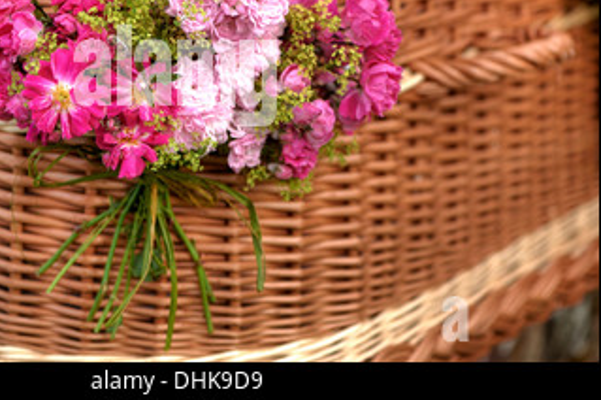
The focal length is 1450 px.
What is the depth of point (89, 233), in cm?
77.5
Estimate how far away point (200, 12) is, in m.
0.699
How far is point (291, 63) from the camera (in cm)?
73.2
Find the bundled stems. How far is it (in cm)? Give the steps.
Pixel: (147, 242)
Opposite edges: (38, 270), (259, 223)
Apparent size = √((259 − 38)² + (270 − 223)²) = 226 px
Physical size ≈ 11.8 cm
Depth = focal length × physical size / apparent size = 1450 × 11.8 / 226 = 75.7 cm
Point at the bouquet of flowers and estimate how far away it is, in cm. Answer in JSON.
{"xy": [179, 78], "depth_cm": 70.9}
